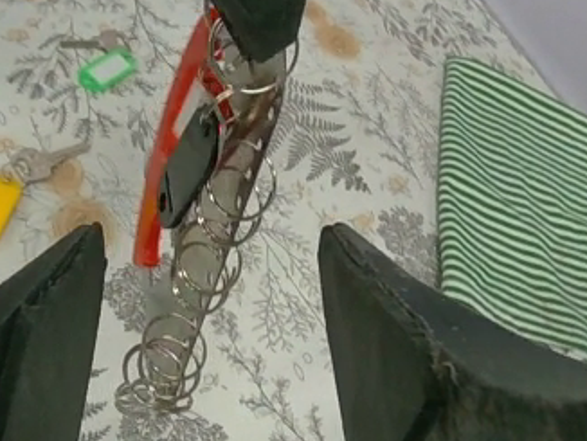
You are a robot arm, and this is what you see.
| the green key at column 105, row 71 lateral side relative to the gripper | Left |
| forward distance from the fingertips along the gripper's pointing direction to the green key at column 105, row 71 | 291 millimeters |
